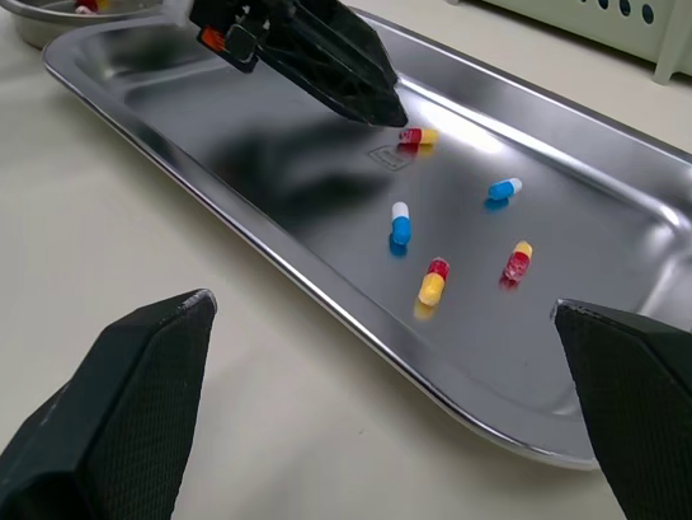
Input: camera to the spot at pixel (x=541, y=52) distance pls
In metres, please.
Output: 0.42 metres
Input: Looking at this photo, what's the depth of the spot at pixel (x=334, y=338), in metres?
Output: 0.16 metres
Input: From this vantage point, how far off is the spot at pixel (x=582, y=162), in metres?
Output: 0.27 metres
